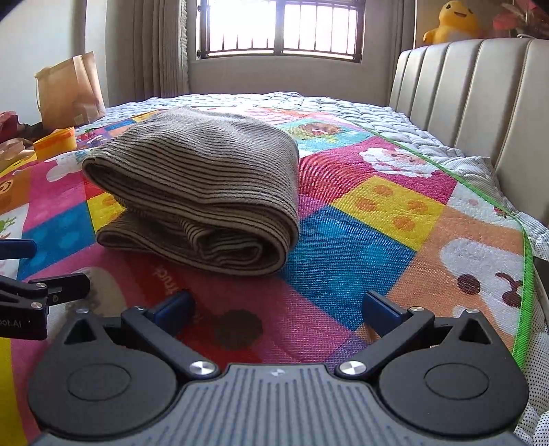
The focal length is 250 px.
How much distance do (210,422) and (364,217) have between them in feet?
0.674

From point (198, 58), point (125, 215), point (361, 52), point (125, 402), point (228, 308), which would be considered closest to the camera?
point (125, 402)

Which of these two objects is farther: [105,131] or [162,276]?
[105,131]

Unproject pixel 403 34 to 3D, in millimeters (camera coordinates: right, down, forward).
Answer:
(898, -1419, 1242)

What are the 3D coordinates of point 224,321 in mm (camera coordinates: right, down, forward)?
(-30, 51, 141)

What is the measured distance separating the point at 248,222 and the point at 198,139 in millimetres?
84

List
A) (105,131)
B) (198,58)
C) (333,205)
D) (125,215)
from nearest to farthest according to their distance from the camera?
1. (125,215)
2. (333,205)
3. (105,131)
4. (198,58)

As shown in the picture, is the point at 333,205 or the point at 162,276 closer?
the point at 162,276

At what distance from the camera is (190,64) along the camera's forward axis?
5.632ft

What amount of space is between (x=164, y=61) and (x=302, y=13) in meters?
1.181

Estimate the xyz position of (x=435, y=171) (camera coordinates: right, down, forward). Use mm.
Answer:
(213, -82, 290)

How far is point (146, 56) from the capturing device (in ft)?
5.190

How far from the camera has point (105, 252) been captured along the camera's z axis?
17.8cm

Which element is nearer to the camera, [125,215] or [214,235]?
[214,235]

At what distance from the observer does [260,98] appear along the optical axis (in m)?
0.925

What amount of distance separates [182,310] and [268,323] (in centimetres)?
5.1

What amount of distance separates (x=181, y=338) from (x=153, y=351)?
0.239 feet

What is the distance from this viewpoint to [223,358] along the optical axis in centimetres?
12.2

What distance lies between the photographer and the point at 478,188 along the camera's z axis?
0.275 m

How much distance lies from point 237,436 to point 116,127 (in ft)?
2.524

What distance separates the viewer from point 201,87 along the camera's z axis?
183.0 cm

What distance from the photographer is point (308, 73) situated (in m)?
1.663

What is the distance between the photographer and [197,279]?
0.165m
